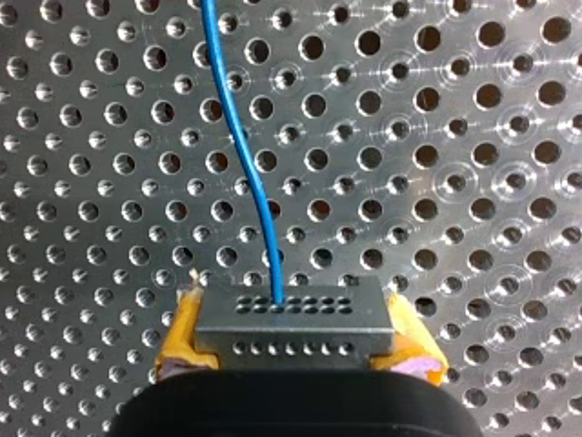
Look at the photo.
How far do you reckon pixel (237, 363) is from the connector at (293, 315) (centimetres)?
about 1.5 cm
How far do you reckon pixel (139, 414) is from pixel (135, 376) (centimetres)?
about 19.0 cm
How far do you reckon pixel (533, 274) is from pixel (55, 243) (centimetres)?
about 19.9 cm
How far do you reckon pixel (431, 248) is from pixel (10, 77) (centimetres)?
about 18.2 cm
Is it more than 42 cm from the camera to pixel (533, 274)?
nope
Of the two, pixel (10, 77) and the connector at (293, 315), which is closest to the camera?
the connector at (293, 315)
